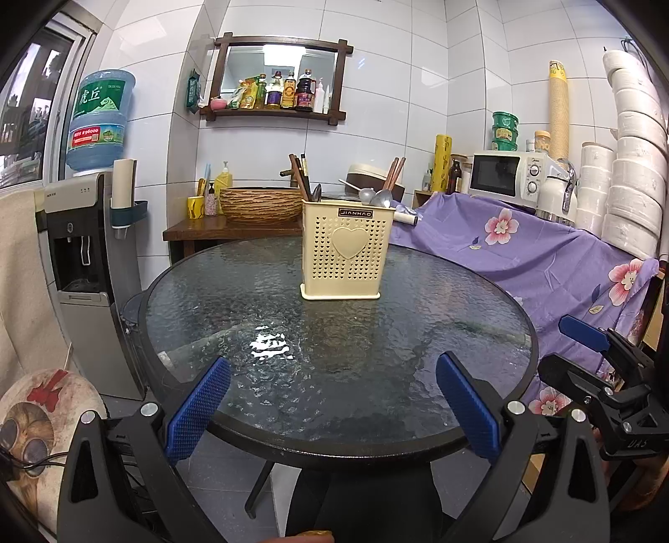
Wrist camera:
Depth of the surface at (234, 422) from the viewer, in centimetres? 18.0 cm
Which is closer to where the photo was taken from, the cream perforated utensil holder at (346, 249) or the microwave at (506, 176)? the cream perforated utensil holder
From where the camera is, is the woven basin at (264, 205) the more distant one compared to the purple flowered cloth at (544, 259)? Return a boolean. true
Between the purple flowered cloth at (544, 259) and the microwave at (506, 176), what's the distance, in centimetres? 47.6 cm
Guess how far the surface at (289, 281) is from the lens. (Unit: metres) 0.481 m
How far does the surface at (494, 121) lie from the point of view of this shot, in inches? 36.9 in
